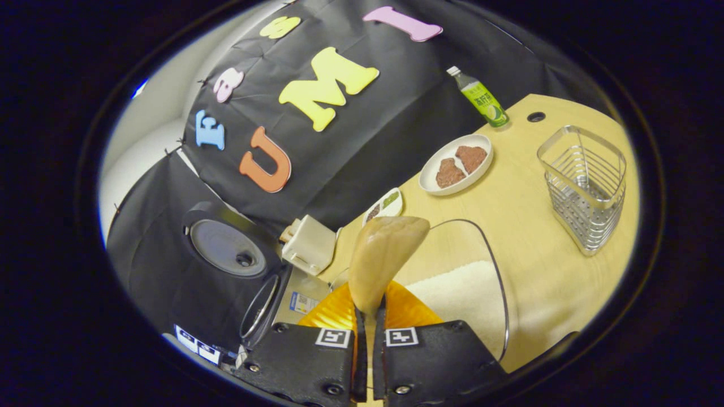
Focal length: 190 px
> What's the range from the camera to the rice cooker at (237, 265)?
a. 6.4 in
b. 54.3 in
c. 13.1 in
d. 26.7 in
c. 13.1 in
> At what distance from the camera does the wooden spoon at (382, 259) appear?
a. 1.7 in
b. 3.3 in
b. 3.3 in
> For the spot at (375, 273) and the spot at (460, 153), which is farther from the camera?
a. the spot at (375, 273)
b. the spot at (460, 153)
b. the spot at (460, 153)
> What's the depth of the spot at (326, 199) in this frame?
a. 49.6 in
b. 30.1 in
b. 30.1 in
